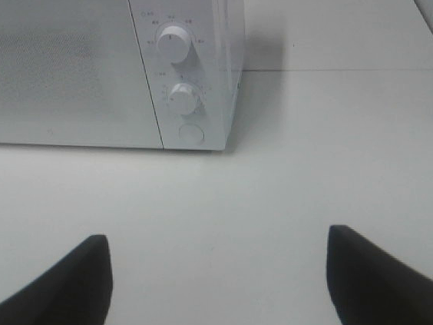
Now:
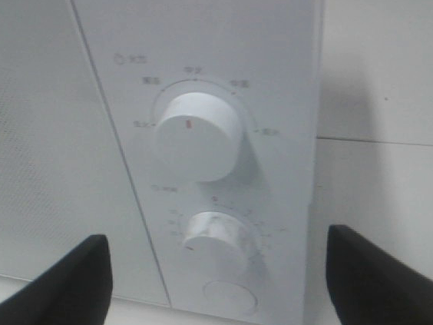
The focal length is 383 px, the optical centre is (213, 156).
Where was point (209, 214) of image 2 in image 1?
[179, 84]
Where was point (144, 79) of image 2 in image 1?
[152, 22]
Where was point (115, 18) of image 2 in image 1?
out of view
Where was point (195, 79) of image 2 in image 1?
[171, 21]
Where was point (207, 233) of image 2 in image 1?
[178, 90]
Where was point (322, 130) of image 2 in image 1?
[251, 66]
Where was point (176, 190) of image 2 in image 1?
[165, 73]
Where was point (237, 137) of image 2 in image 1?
[188, 43]
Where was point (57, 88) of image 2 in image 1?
[115, 27]
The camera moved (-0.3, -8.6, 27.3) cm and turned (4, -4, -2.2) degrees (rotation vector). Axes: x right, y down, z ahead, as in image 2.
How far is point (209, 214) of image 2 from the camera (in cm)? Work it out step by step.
Same point in image 1: (179, 84)
Lens distortion: small
With the camera's turn undone = (179, 84) rotated by (-4, 4, 2.2) degrees = (208, 111)
Parallax in y = 111 - 214 = -103 px
Pixels from centre = 111 - 156 = -45 px
Depth = (focal length * move down - pixels from centre * move ahead) / parallax = (383 * (-8.6) - (-45) * 27.3) / (-103) = (-3293.8 - (-1228.5)) / (-103) = -2065.3 / (-103) = 20.1 cm
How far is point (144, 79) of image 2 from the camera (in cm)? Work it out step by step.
Same point in image 1: (152, 22)
Lens distortion: small
With the camera's turn undone = (152, 22) rotated by (-4, 4, 2.2) degrees = (185, 51)
Parallax in x = 185 - 144 = 41 px
Pixels from centre = 185 - 213 = -28 px
Depth = (focal length * move right - pixels from centre * move ahead) / parallax = (383 * (-0.3) - (-28) * 27.3) / 41 = (-114.9 - (-764.4)) / 41 = 649.5 / 41 = 15.8 cm
